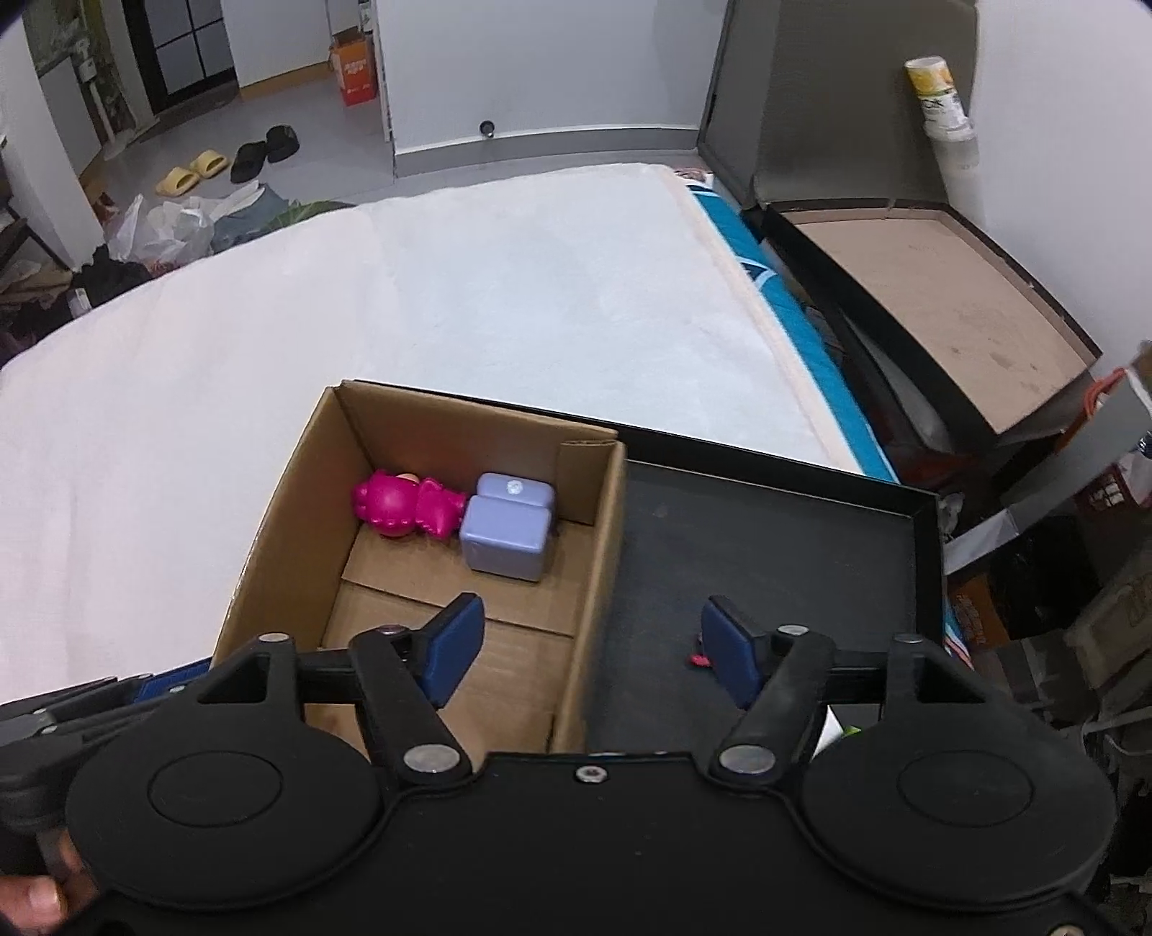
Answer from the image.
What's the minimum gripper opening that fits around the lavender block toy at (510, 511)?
0.042 m
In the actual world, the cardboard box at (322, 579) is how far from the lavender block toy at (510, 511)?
0.108 m
